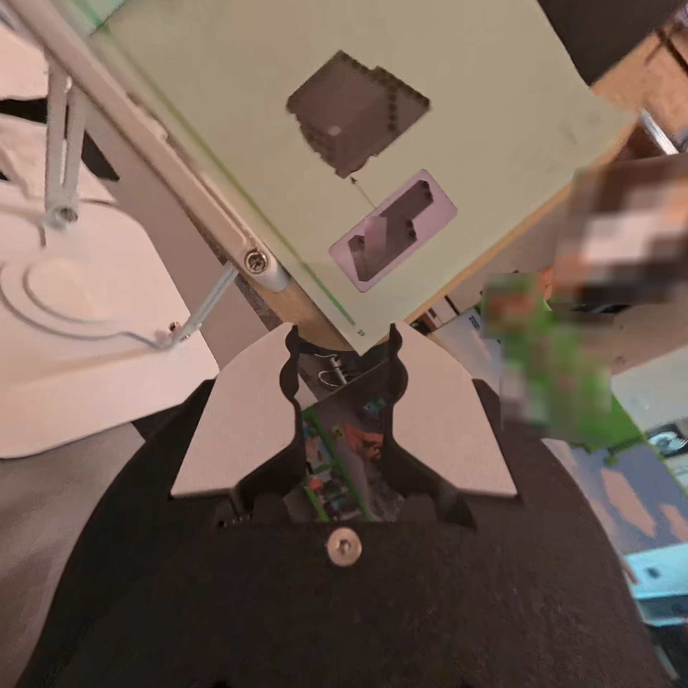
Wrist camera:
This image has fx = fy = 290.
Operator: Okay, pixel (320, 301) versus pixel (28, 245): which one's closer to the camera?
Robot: Pixel (320, 301)
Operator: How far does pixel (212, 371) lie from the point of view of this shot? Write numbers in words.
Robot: Eleven inches
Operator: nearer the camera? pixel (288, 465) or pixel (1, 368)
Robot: Pixel (288, 465)
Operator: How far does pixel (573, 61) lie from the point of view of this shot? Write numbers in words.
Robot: Six inches
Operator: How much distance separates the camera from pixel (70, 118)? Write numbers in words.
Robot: Eight inches
